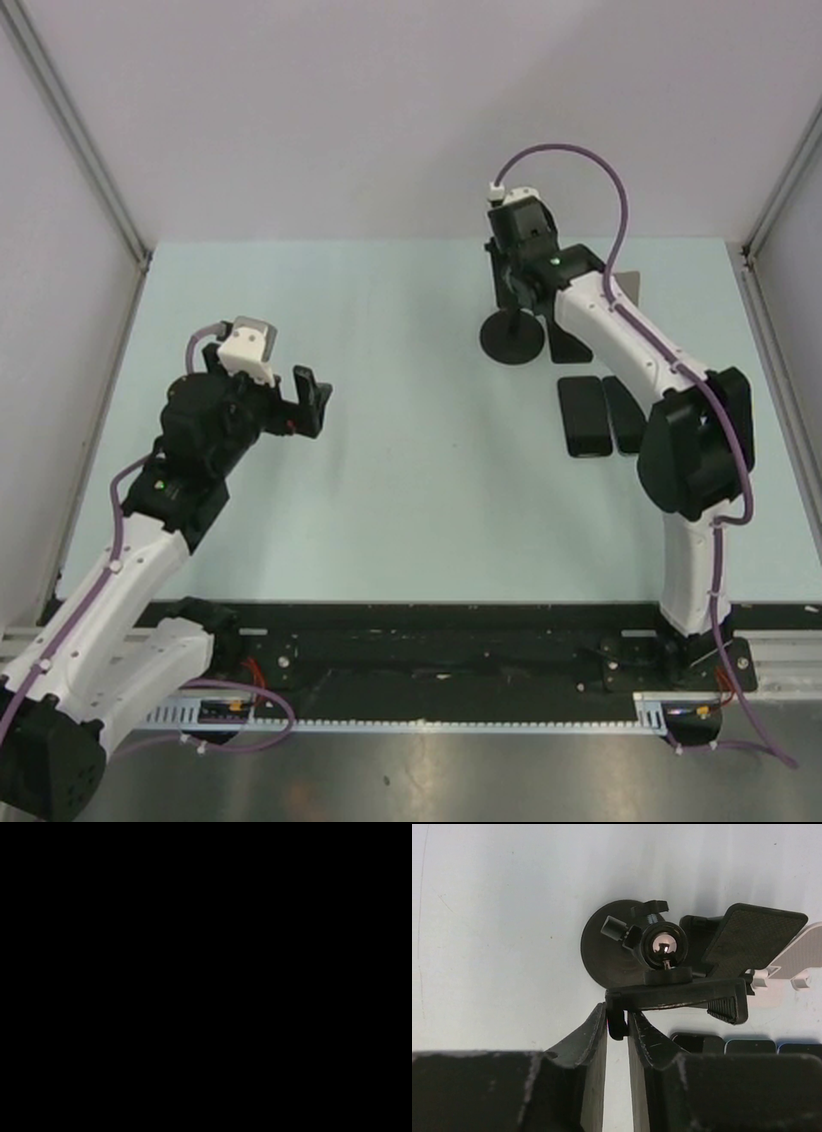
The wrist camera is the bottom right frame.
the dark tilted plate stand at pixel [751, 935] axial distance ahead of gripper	3 in
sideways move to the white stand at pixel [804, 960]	7 in to the right
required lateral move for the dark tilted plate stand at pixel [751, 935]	right
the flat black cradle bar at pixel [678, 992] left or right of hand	right
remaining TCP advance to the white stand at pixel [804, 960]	4 in
